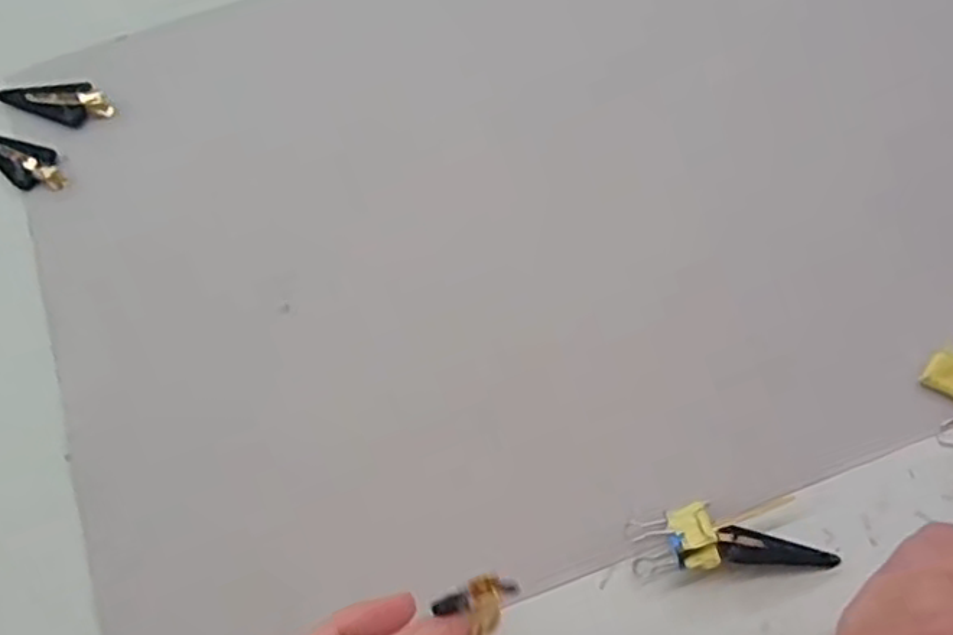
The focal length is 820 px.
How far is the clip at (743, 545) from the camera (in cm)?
32.9
